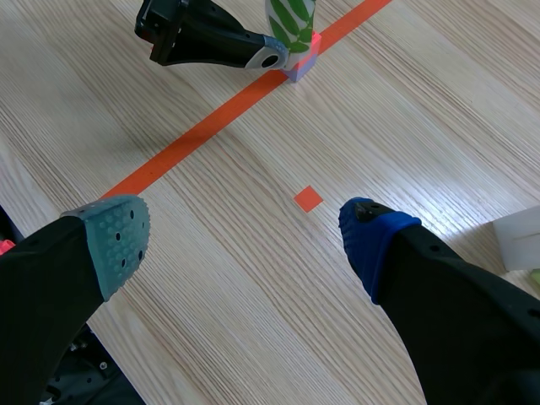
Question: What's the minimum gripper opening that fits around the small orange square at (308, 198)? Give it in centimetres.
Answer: Best guess: 2.0 cm.

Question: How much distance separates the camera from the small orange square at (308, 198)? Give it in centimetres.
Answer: It's roughly 30.7 cm from the lens.

